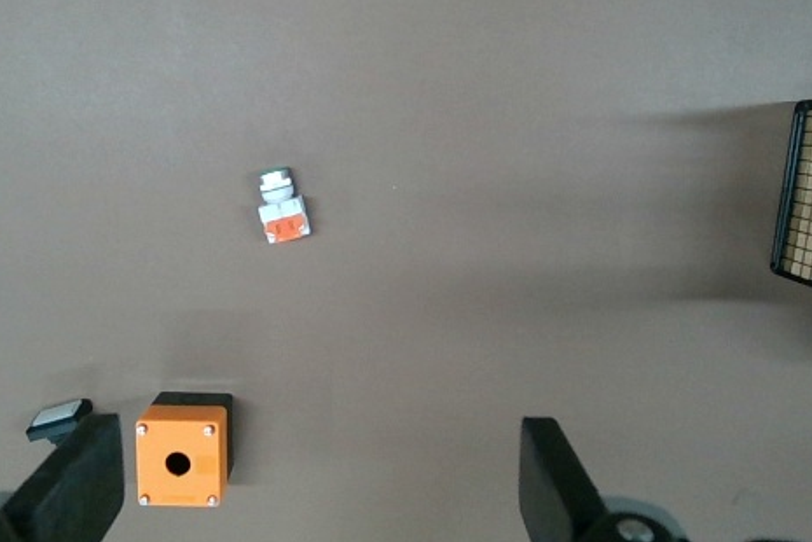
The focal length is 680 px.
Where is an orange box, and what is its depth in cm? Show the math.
Location: (185, 446)
Edges: (184, 394), (184, 506)
Span in the image = 506 - 394 = 112 px
Physical span ≈ 9.6 cm
Depth = focal length × physical span / span in the image = 680 × 9.6 / 112 = 58.3 cm
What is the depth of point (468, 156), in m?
0.61
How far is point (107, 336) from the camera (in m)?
0.63
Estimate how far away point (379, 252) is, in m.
0.62
